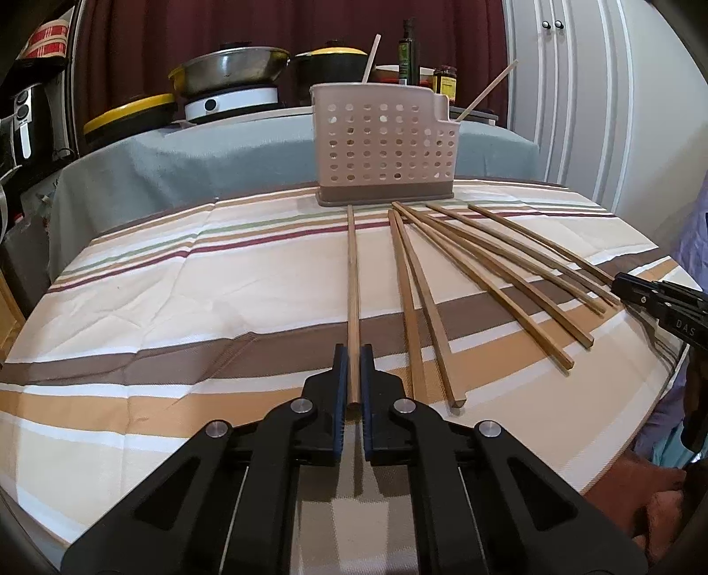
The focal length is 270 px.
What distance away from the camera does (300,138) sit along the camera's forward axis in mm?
465

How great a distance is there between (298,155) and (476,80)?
83.8 centimetres

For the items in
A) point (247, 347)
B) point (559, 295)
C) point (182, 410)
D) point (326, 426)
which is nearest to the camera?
point (326, 426)

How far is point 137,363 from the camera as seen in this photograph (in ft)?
0.406

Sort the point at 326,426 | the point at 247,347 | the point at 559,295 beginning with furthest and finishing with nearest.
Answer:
the point at 559,295 > the point at 247,347 > the point at 326,426

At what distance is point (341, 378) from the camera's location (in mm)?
91

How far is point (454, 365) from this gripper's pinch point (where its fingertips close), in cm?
5.2

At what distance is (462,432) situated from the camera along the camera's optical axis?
0.065 meters

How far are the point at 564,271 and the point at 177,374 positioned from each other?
30.5 centimetres

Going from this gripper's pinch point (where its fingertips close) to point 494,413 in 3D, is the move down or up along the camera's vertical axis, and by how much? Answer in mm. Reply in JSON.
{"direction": "down", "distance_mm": 25}

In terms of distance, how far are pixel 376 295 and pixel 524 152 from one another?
684 mm

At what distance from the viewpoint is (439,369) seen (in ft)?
0.421

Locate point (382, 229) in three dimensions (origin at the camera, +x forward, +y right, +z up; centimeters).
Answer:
(26.0, 2.8, 5.4)

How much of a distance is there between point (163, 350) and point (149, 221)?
312 millimetres

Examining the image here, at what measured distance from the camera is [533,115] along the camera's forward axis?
0.774 meters

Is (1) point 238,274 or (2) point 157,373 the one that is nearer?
(2) point 157,373

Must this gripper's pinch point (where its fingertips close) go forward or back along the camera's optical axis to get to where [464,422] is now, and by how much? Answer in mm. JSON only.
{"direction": "back", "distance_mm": 27}

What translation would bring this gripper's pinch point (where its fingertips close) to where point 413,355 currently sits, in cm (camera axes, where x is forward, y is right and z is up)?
(0.4, 3.1, -0.1)

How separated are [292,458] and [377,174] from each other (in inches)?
11.93

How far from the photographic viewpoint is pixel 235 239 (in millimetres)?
253

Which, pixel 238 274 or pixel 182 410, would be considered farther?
pixel 238 274

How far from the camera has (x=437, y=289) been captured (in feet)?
0.592

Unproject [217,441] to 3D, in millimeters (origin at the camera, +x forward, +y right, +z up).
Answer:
(54, -35, -39)

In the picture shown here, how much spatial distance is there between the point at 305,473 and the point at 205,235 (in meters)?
0.263

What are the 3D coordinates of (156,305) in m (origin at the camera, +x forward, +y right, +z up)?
(0.168, -0.151, -0.015)

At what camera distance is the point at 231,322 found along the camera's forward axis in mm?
157

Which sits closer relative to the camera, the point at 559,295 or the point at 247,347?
the point at 247,347
